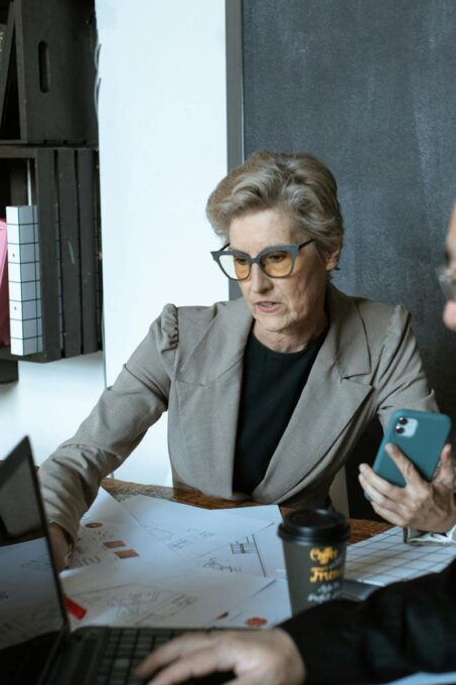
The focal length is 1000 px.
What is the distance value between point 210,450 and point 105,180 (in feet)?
4.36

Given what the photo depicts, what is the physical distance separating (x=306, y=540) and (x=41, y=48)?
2230mm

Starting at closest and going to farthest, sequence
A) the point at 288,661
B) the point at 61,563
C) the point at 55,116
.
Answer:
the point at 288,661
the point at 61,563
the point at 55,116

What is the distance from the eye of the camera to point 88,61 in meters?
3.21

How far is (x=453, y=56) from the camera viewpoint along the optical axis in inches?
100

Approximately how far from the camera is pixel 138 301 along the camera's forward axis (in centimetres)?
307

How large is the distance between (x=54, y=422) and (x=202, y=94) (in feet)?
4.23

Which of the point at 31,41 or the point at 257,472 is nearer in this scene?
the point at 257,472

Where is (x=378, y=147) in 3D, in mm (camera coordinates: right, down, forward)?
(405, -520, 2681)

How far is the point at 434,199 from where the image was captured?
2619 millimetres

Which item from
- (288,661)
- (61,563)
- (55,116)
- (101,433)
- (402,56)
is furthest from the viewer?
(55,116)

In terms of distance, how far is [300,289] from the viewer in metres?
1.97

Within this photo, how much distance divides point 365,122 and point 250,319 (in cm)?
87

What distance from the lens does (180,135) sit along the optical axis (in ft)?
9.63

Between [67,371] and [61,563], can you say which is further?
[67,371]

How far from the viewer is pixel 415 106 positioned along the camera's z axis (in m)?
2.61

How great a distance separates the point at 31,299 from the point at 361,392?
4.38 ft

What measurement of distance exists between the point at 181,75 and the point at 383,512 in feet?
5.75

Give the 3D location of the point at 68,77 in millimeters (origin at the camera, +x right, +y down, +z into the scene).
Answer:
(-489, -816, 3149)

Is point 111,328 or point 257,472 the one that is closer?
point 257,472

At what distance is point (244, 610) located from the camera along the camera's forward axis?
51.3 inches

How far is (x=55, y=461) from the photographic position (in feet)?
5.82

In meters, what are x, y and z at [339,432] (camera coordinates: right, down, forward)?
(0.23, 0.18, 2.00)
